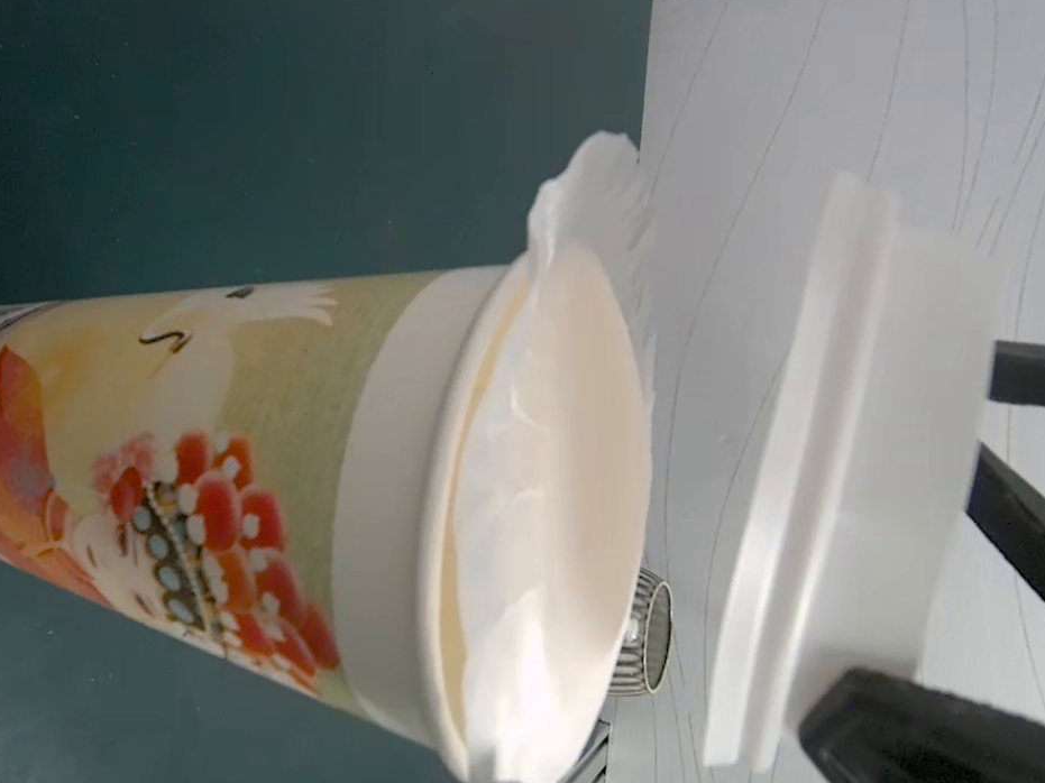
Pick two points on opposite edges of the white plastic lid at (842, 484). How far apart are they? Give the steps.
True span ≈ 2.5 cm
Edge pixels: (760, 464), (959, 514)
Apparent span = sqrt((959 - 760)^2 + (514 - 464)^2) = 205 px
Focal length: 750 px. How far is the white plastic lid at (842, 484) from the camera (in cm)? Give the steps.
Distance = focal length * true span / apparent span = 750 * 2.5 / 205 = 9.1 cm
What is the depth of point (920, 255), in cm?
9.6
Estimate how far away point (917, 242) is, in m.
0.10
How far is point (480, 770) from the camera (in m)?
0.09
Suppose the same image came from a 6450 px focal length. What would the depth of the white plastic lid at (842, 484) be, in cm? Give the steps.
Distance = focal length * true span / apparent span = 6450 * 2.5 / 205 = 78.7 cm
